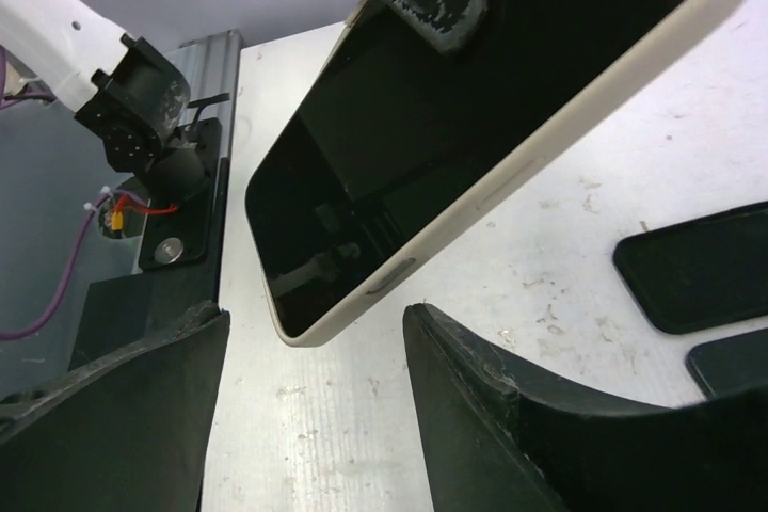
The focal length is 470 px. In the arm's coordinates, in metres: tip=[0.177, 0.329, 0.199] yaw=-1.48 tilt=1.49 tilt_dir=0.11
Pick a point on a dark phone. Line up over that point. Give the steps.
Dark phone: pixel (698, 267)
Going straight down, the gripper lands at: (313, 311)
Offset right in the picture ≈ 0.222 m
Offset up in the picture ≈ 0.104 m
Picture right, in the arm's axes = (cos(yaw), sin(yaw)) = (cos(-1.48), sin(-1.48)) = (0.091, -0.996)
Picture up, in the arm's axes = (-sin(yaw), cos(yaw)) = (0.996, 0.091)
Move = offset right × picture right + offset up × picture up = 0.222 × (0.091, -0.996) + 0.104 × (0.996, 0.091) = (0.124, -0.212) m
Goal = tip + move = (0.177, 0.329) + (0.124, -0.212) = (0.301, 0.117) m
Distance to move = √(0.124² + (-0.212)²) = 0.246 m
Lined up before the move (within 0.02 m)? 0.246 ≥ 0.02, so no
